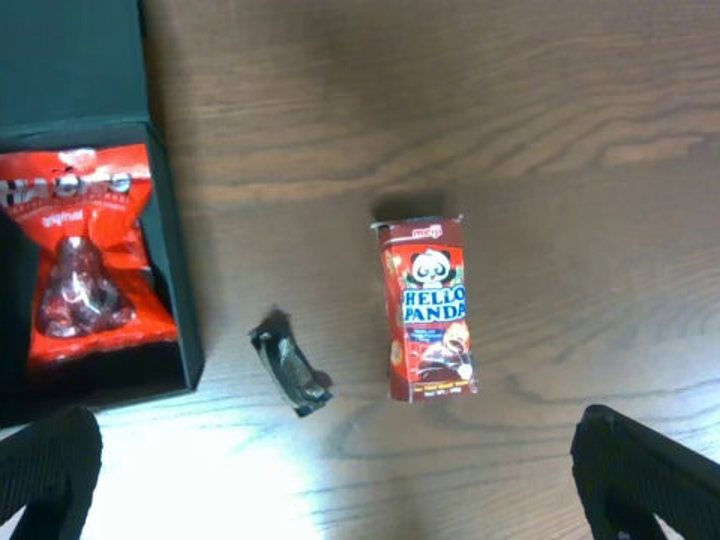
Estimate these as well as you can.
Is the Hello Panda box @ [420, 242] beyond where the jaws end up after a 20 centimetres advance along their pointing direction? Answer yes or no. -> yes
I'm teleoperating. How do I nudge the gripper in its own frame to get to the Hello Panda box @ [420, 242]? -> right 6.5 centimetres, down 6.8 centimetres, forward 28.0 centimetres
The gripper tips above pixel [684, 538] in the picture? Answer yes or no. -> yes
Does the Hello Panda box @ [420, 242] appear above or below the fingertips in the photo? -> above
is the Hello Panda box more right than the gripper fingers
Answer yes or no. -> yes
